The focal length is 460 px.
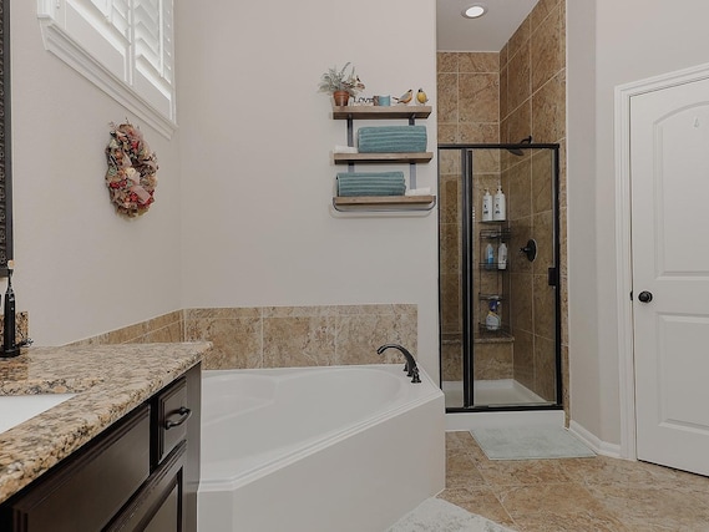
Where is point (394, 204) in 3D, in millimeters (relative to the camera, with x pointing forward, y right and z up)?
(2732, 241, 367)

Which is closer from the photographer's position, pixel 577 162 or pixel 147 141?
pixel 147 141

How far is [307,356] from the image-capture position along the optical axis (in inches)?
109

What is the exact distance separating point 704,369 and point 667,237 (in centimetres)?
71

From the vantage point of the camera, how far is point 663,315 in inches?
95.7

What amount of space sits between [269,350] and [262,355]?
2.1 inches

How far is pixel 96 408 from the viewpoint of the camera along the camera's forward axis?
75cm

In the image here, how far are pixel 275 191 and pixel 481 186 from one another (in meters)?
1.39

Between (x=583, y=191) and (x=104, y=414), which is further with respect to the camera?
(x=583, y=191)

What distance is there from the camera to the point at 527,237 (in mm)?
3168

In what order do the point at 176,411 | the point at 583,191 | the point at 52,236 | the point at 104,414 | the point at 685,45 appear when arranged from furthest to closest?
the point at 583,191, the point at 685,45, the point at 52,236, the point at 176,411, the point at 104,414

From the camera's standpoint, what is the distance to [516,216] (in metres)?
3.17

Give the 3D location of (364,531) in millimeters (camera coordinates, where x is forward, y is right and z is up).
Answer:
(1799, 40, -1048)

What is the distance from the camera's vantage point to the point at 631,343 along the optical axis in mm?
2531

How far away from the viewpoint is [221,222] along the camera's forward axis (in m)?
2.76

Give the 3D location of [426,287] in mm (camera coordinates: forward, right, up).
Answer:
(2815, 449, -131)

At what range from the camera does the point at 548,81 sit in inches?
125

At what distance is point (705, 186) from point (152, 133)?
9.31ft

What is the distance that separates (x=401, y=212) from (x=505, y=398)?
5.04ft

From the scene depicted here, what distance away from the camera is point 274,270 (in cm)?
277

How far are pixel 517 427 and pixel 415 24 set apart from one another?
2.66 m

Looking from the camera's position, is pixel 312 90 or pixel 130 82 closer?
pixel 130 82

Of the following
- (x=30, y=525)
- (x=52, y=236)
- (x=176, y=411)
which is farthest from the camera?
(x=52, y=236)
